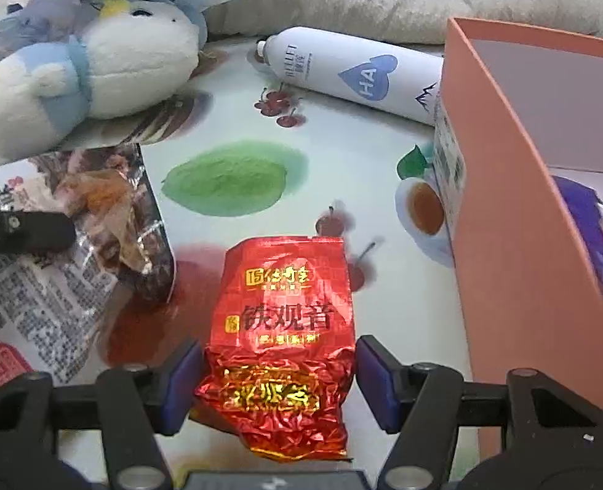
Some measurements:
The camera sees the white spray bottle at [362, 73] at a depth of 366 millimeters.
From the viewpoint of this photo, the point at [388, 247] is 283 millimeters away.
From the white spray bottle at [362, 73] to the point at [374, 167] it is 90 millimeters.
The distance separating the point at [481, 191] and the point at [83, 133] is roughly 358 millimeters.
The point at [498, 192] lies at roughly 184 millimeters from the camera.
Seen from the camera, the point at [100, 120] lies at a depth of 407 millimeters.
